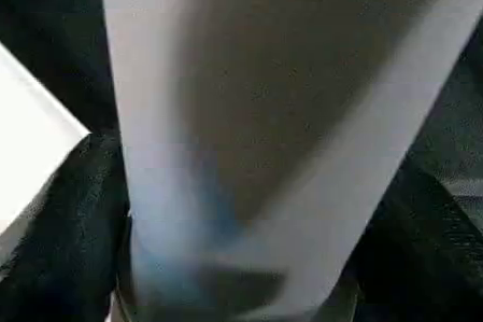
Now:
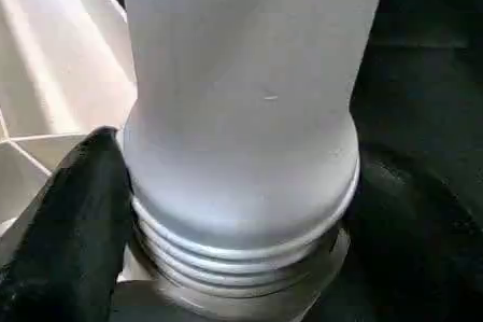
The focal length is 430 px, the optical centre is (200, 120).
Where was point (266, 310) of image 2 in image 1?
out of view
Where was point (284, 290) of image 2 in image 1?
on the gripper
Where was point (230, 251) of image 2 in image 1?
out of view
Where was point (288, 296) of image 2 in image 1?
on the gripper
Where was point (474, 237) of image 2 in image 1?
on the gripper
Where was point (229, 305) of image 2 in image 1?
out of view
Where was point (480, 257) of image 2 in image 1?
on the gripper
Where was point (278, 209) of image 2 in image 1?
out of view
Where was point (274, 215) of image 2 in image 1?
out of view
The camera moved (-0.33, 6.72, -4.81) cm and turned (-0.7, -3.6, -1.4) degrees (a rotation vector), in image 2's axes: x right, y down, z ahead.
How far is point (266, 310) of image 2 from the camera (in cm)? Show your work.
Same point in image 1: out of view, so can't triangulate
Depth by eye ≈ 8.3 cm
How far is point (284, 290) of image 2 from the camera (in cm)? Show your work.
Same point in image 1: it moves with the camera, so can't triangulate
Depth by eye ≈ 8.1 cm
